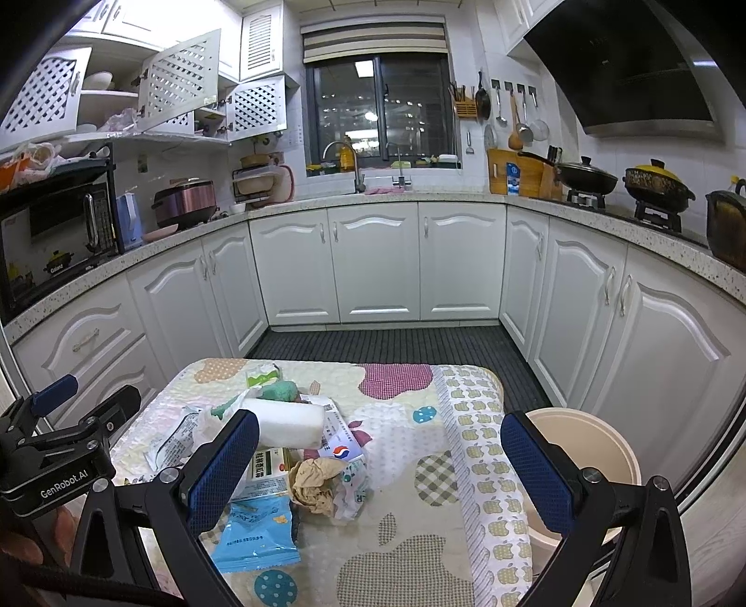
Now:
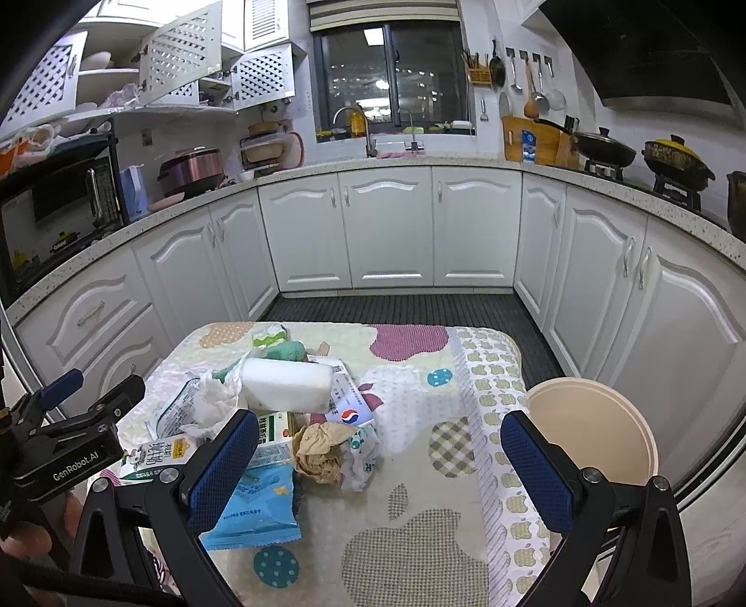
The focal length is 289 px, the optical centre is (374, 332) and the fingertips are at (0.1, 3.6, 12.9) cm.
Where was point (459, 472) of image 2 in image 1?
[443, 501]
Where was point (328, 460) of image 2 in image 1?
[321, 492]
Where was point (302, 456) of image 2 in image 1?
[298, 488]
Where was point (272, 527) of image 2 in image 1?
[272, 552]
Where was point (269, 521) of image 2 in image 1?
[271, 546]
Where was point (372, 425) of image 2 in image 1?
[362, 460]
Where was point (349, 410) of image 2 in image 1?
[340, 446]
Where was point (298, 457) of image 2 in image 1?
[294, 489]
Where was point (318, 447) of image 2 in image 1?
[313, 480]
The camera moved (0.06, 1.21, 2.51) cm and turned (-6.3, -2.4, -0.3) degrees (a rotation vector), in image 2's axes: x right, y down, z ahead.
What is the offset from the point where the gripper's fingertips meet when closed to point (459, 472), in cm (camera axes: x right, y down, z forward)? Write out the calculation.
Same point in image 1: (443, 501)
Lens distortion: too large to triangulate
Depth ≈ 24.2 cm
Right of the camera ≈ 8.0 cm
Down from the camera ≈ 13.3 cm
From the fingertips = (right, down, depth) − fingertips = (8.0, 13.3, 24.2) − (0.1, 3.6, 12.9) = (7.9, 9.7, 11.3) cm
Would the fingertips close on that exact spot? no
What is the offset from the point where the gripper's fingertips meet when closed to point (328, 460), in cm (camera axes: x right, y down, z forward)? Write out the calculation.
Same point in image 1: (321, 492)
Lens distortion: too large to triangulate
Depth ≈ 23.5 cm
Right of the camera ≈ -4.1 cm
Down from the camera ≈ 11.4 cm
From the fingertips = (right, down, depth) − fingertips = (-4.1, 11.4, 23.5) − (0.1, 3.6, 12.9) = (-4.2, 7.8, 10.6) cm
Would the fingertips close on that exact spot? no
